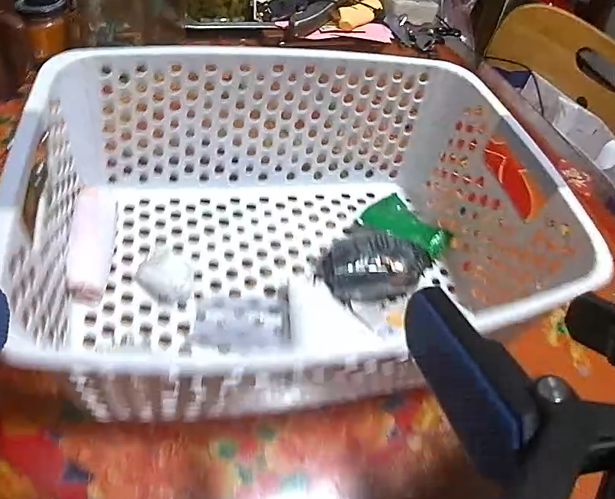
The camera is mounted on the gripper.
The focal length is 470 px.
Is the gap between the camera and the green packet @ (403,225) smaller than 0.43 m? Yes
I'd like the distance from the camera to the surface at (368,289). Approximately 0.305 m
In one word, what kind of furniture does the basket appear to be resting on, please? Table
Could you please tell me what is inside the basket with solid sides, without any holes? The basket's sides actually have holes.
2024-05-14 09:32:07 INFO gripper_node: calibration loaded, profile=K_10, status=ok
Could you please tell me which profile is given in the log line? The profile given in the log line is K_10.
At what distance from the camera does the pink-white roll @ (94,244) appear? Approximately 0.269 m
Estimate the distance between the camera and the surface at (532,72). Approximately 0.710 m
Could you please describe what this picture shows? A white plastic basket full of holes holds several small items, including a shiny green packet, a dark object and a pale pink roll, with part of a gripper in view.
